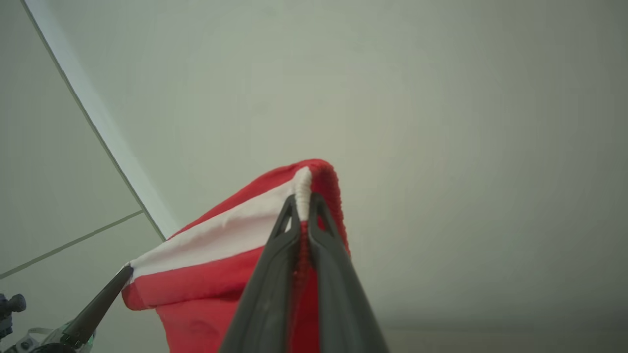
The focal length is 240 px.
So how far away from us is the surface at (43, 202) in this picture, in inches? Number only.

26.6

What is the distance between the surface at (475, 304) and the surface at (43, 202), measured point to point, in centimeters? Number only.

116.4

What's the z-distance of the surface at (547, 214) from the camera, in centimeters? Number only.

36.2

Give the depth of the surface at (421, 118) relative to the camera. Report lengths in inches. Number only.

15.5

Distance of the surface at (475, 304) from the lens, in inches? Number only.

19.1

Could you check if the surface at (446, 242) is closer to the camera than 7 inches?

no

